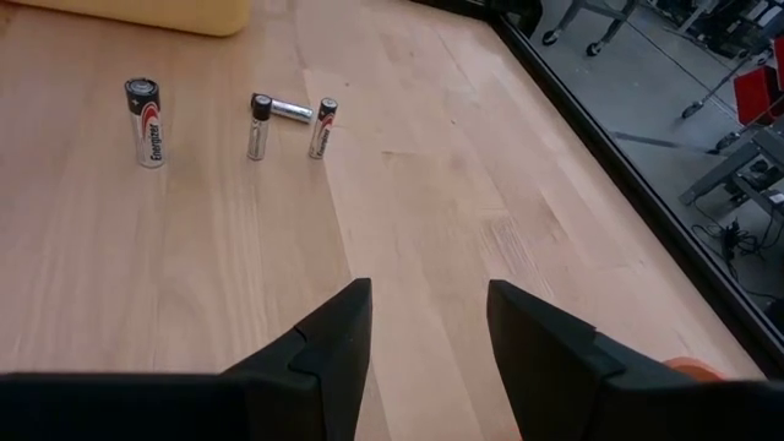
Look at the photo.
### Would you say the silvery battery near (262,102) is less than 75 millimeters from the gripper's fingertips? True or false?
False.

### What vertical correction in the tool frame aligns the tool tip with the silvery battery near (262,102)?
Up: 41 millimeters.

